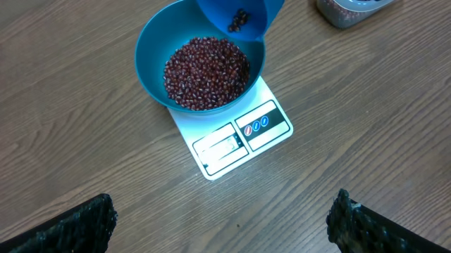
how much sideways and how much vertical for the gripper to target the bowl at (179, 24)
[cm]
left: 6.9, then up: 6.1
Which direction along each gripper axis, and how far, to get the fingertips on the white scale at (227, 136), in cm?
right: 0.2, then down: 9.1, then forward: 23.1
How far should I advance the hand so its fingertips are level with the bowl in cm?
29.6
